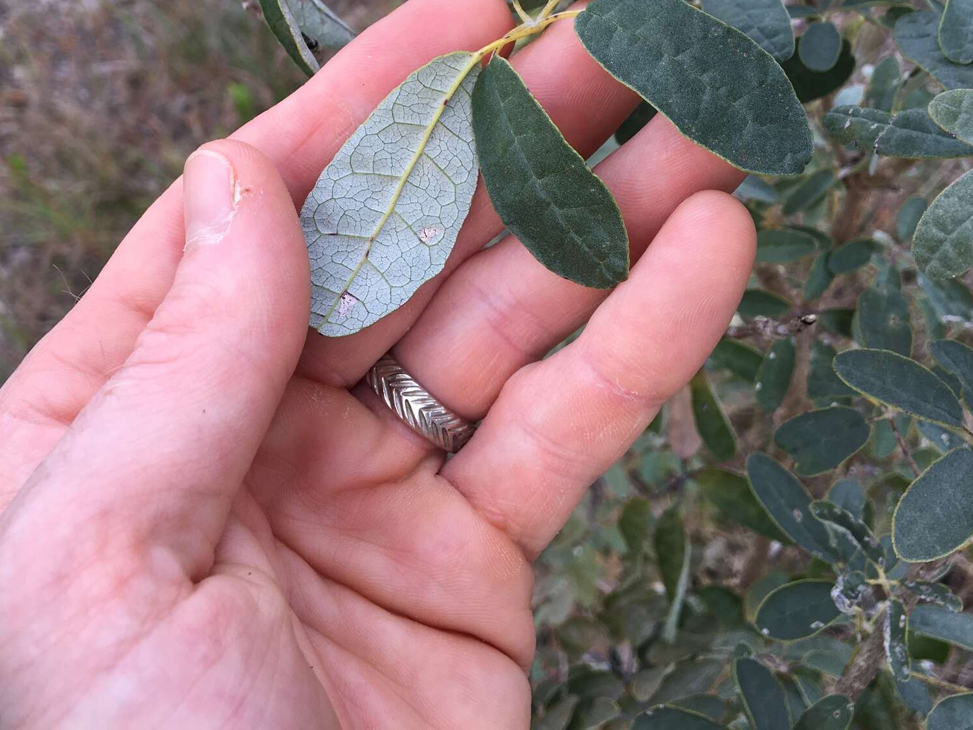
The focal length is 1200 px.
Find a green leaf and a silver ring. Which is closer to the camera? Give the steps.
Green leaf: pixel (393, 198), depth ≈ 20.3 cm
Silver ring: pixel (417, 407), depth ≈ 23.7 cm
Depths: 20.3 < 23.7
Answer: green leaf
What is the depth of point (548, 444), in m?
0.229
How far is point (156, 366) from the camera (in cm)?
18.9
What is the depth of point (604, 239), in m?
0.183
